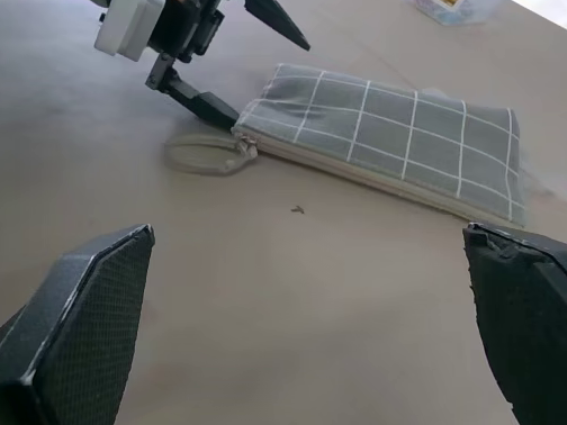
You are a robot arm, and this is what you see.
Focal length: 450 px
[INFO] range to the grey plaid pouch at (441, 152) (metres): 0.330
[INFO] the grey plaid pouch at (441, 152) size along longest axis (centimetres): 21.6
